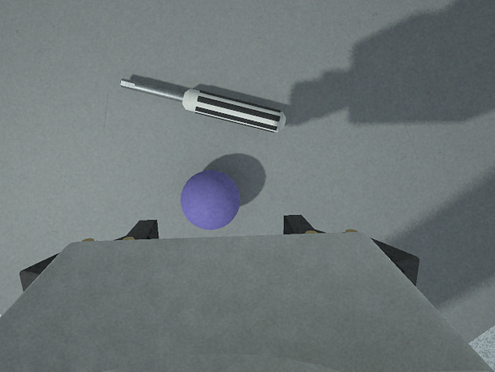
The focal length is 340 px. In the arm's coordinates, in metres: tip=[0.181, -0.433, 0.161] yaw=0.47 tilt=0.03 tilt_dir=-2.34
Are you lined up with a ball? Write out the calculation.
Ball: at (210, 199)
Where the gripper would land: (225, 165)
Error right in the image ≈ -0.009 m
Error up in the image ≈ -0.012 m
Image right, in the arm's axes = (cos(yaw), sin(yaw)) = (cos(0.47), sin(0.47)) = (0.892, 0.453)
Image up, in the arm's axes = (-sin(yaw), cos(yaw)) = (-0.453, 0.892)
Move = error right × image right + error up × image up = -0.009 × (0.892, 0.453) + (-0.012) × (-0.453, 0.892) = (-0.003, -0.015) m
Target = tip + move = (0.181, -0.433) + (-0.003, -0.015) = (0.178, -0.448) m
Length of the move = √((-0.003)² + (-0.015)²) = 0.015 m
Lined up (within 0.02 m)? 0.015 < 0.02, so yes
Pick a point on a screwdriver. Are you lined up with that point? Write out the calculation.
Screwdriver: at (218, 107)
Where the gripper would land: (225, 165)
Error right in the image ≈ -0.003 m
Error up in the image ≈ 0.047 m
Image right, in the arm's axes = (cos(yaw), sin(yaw)) = (cos(0.47), sin(0.47)) = (0.892, 0.453)
Image up, in the arm's axes = (-sin(yaw), cos(yaw)) = (-0.453, 0.892)
Move = error right × image right + error up × image up = -0.003 × (0.892, 0.453) + 0.047 × (-0.453, 0.892) = (-0.024, 0.041) m
Target = tip + move = (0.181, -0.433) + (-0.024, 0.041) = (0.157, -0.392) m
Length of the move = √((-0.024)² + 0.041²) = 0.048 m
Lined up (within 0.02 m)? 0.048 ≥ 0.02, so no
